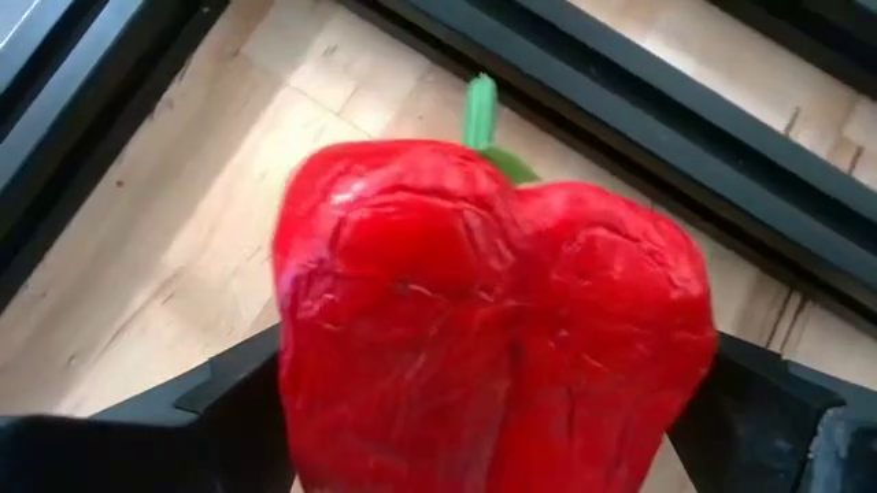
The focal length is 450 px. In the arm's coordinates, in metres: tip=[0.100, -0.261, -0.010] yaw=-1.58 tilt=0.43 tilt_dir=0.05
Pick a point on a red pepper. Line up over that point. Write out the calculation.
Red pepper: pixel (487, 322)
Where the gripper would land: (490, 324)
Gap right in the picture ≈ -0.004 m
Gap up in the picture ≈ 0.004 m
Picture right, in the arm's axes = (cos(yaw), sin(yaw)) = (cos(-1.58), sin(-1.58)) = (-0.009, -1.000)
Picture up, in the arm's axes = (-sin(yaw), cos(yaw)) = (1.000, -0.009)
Move = gap right * picture right + gap up * picture up = -0.004 * (-0.009, -1.000) + 0.004 * (1.000, -0.009) = (0.004, 0.004) m
Goal = tip + move = (0.100, -0.261) + (0.004, 0.004) = (0.104, -0.257) m
Distance to move = sqrt(0.004^2 + 0.004^2) = 0.006 m
Lined up already (within 0.02 m)? 0.006 < 0.02, so yes
